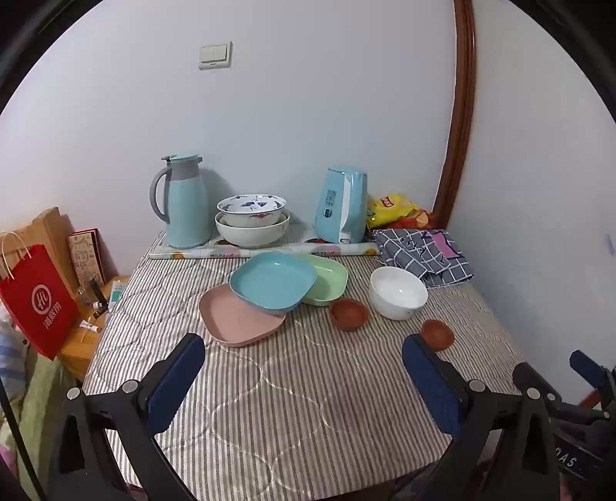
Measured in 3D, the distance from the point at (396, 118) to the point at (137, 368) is 89.6 centimeters.
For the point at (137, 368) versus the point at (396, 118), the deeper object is the point at (396, 118).
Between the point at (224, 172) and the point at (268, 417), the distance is 61.5 centimeters.
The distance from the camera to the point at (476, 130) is 54.0 centimeters.
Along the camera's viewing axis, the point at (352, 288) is 50.3 centimeters out.
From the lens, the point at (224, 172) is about 61.4 centimeters away.
